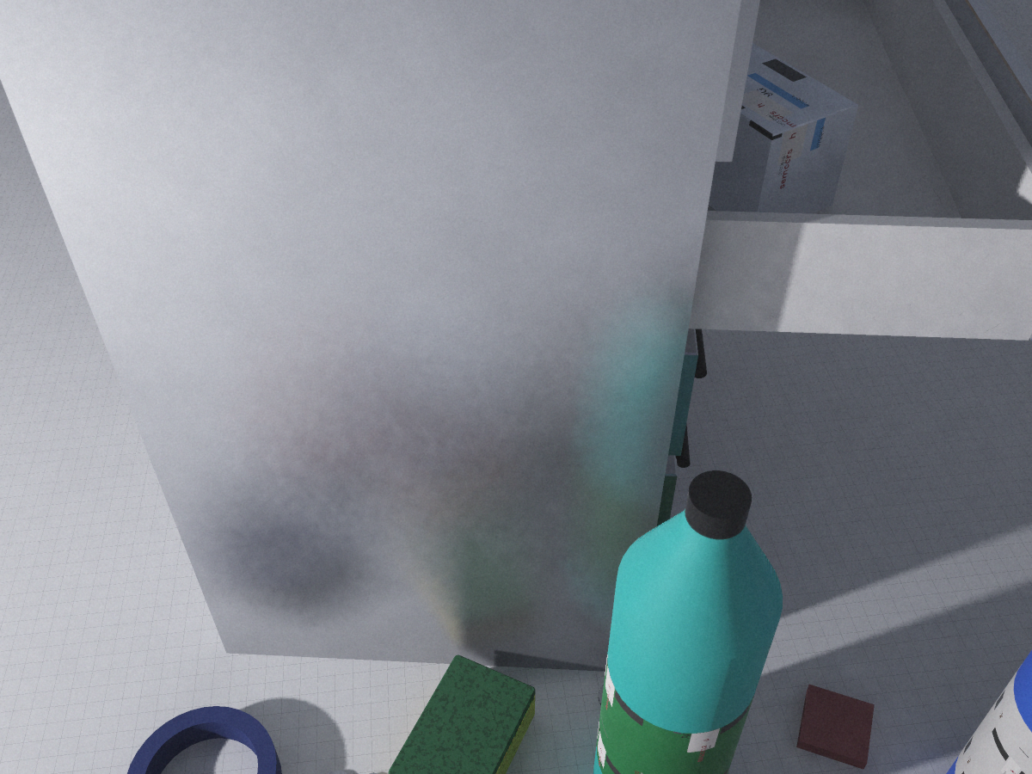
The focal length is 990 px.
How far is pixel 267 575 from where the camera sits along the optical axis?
68.7 cm

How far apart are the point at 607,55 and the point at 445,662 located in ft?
1.638

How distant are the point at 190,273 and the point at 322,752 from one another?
37.9cm

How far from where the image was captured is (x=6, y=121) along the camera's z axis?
1.331 metres

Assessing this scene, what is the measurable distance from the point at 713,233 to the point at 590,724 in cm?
39.6

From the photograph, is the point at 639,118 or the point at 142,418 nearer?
the point at 639,118

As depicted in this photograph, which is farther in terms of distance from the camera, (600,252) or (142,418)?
(142,418)

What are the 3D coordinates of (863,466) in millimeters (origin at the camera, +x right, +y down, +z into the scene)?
(313, 72, 897)

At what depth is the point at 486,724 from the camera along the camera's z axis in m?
0.683

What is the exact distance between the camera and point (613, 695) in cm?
58.0

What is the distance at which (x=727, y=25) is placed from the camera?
1.300ft

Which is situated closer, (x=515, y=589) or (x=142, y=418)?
(x=142, y=418)

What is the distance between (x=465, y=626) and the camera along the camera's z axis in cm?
71.9

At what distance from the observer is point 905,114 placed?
0.696 m

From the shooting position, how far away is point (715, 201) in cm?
61.0

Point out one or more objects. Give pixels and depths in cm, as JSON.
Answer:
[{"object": "tile", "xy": [836, 727], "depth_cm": 71.0}]

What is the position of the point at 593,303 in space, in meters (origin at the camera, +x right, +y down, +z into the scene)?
(0.039, -0.042, 0.500)

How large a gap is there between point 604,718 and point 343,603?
205mm
